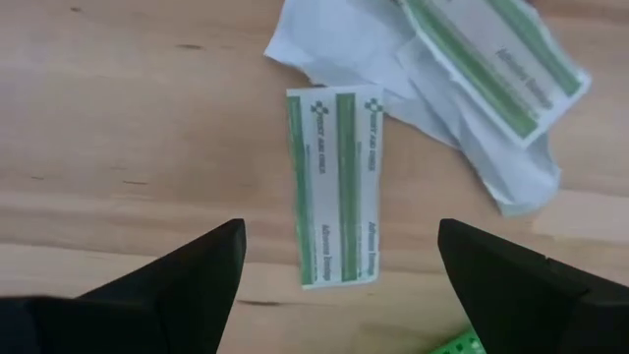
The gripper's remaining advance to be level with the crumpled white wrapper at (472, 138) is 2 centimeters.
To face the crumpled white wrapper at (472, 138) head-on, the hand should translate 5 centimeters to the right and 3 centimeters up.
